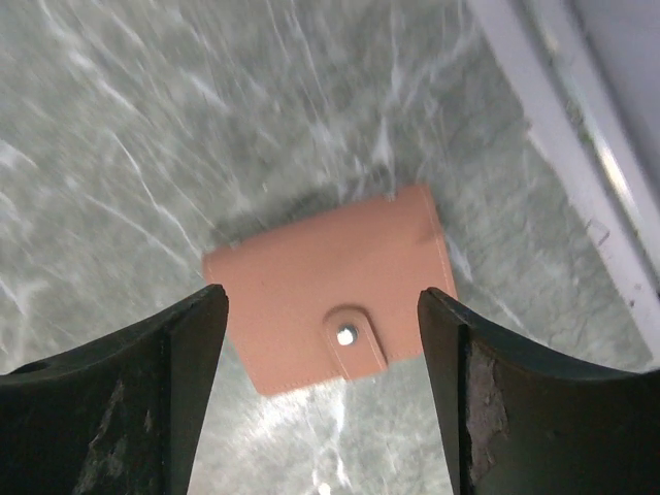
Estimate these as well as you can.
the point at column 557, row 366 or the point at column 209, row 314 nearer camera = point at column 557, row 366
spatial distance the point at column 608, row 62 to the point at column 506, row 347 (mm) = 166
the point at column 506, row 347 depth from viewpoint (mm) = 86
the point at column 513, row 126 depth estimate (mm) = 179
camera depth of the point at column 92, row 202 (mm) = 190
